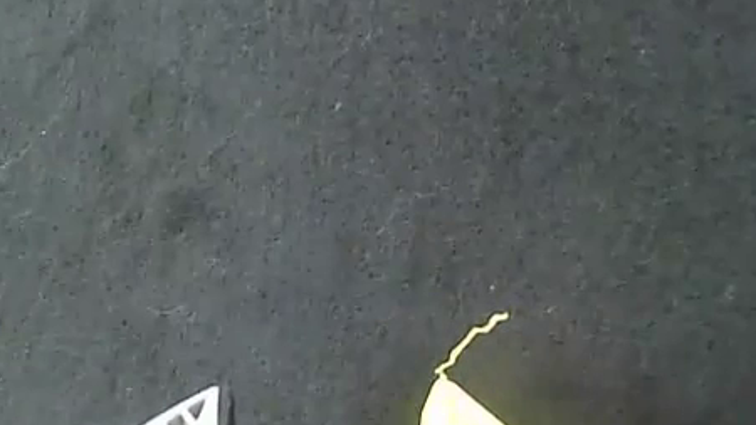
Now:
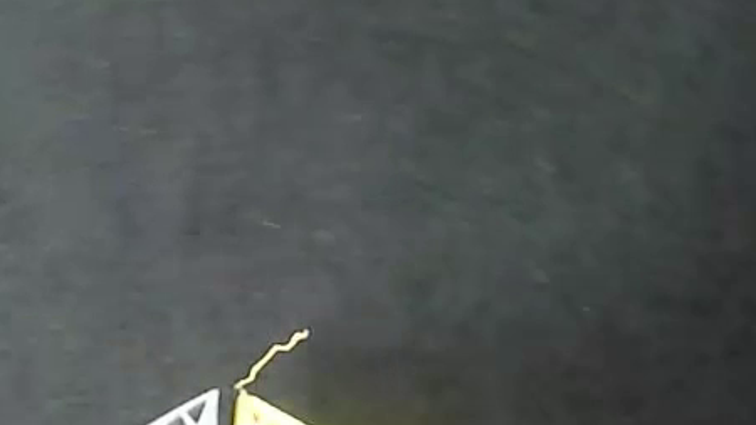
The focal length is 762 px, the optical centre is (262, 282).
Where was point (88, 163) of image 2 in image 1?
[312, 193]
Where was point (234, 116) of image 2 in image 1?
[468, 171]
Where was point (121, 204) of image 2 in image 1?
[341, 237]
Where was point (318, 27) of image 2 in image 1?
[567, 100]
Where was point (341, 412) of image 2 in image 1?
out of view
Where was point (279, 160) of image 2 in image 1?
[510, 220]
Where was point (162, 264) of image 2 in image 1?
[374, 301]
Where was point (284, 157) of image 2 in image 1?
[516, 218]
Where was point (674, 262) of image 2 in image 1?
out of view
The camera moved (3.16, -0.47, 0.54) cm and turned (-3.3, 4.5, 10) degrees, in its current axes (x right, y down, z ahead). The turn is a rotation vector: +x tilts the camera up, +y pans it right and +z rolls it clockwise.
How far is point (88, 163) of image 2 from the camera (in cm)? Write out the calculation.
Same point in image 1: (312, 193)
Lens distortion: small
Without the rotation = (312, 193) rotated by (3.3, -4.5, -10) degrees = (232, 146)
Parallax in x = 232 - 88 = 144 px
Pixels from centre = 232 - 262 = -30 px
Depth = (focal length * move right - pixels from centre * move ahead) / parallax = (762 * 3.16 - (-30) * 0.54) / 144 = (2407.92 - (-16.2)) / 144 = 2424.12 / 144 = 16.8 cm
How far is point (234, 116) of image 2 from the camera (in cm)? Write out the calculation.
Same point in image 1: (468, 171)
Lens distortion: small
Without the rotation = (468, 171) rotated by (3.3, -4.5, -10) degrees = (381, 99)
Parallax in x = 381 - 234 = 147 px
Pixels from centre = 381 - 262 = 119 px
Depth = (focal length * move right - pixels from centre * move ahead) / parallax = (762 * 3.16 - 119 * 0.54) / 147 = (2407.92 - 64.26) / 147 = 2343.66 / 147 = 15.9 cm
